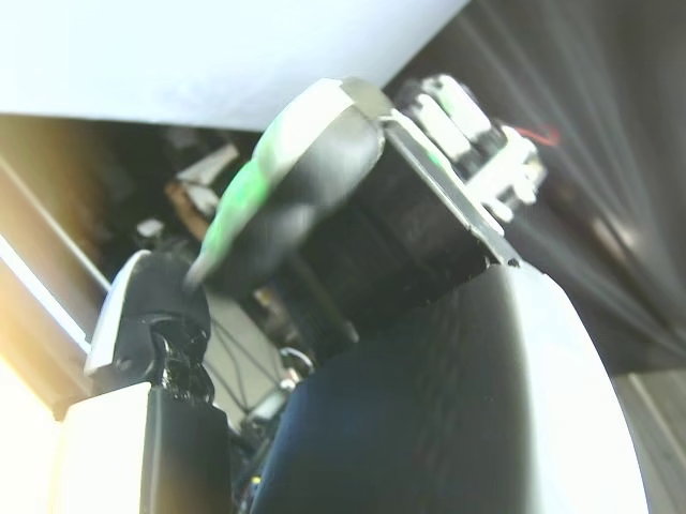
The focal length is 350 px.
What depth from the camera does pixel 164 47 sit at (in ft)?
0.86

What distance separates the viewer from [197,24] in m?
0.27

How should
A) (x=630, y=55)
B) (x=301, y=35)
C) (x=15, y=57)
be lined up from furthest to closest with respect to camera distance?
1. (x=630, y=55)
2. (x=301, y=35)
3. (x=15, y=57)

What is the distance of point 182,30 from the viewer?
0.26 meters

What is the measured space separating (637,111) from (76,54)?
2.659 feet

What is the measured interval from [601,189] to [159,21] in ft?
2.51

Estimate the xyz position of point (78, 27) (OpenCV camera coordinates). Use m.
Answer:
(-0.176, -0.151, 0.209)

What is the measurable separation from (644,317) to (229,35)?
85.4cm

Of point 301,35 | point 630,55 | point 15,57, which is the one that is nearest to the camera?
point 15,57

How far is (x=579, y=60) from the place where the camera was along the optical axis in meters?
0.67

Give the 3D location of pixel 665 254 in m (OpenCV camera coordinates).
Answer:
(0.572, -0.037, 0.669)

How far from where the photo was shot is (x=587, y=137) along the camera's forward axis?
2.278 feet

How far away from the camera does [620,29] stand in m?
0.61

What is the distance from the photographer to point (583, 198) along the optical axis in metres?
0.72

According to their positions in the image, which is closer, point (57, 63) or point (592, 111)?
point (57, 63)

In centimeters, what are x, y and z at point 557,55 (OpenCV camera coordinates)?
(37.3, -42.8, 68.3)

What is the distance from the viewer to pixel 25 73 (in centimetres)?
21.2

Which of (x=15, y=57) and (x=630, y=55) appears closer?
(x=15, y=57)

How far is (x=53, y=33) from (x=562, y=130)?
79.2cm

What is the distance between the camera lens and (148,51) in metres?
0.26

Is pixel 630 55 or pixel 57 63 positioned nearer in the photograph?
pixel 57 63

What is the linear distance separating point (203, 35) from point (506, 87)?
0.67m

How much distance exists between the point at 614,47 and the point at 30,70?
828mm
